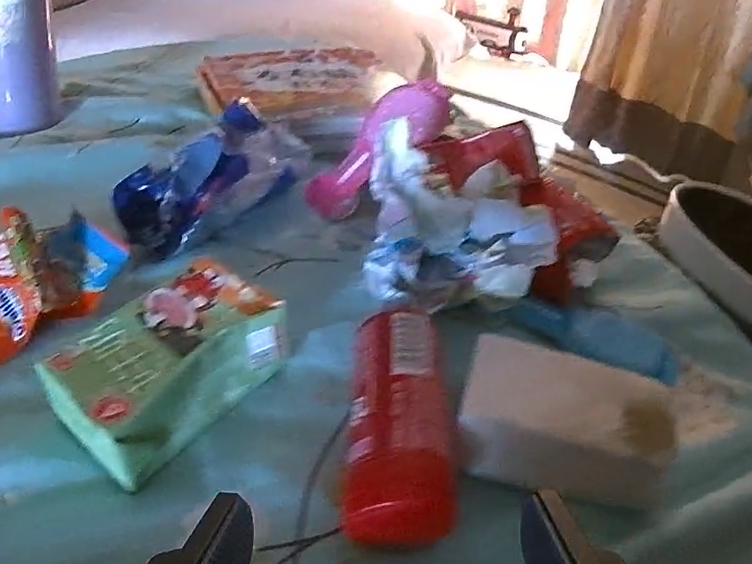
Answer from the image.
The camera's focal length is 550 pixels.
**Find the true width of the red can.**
About 3.4 cm

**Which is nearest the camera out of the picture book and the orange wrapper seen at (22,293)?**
The orange wrapper

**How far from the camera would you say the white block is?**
About 17.0 cm

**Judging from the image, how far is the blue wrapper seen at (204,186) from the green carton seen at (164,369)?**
About 11.8 cm

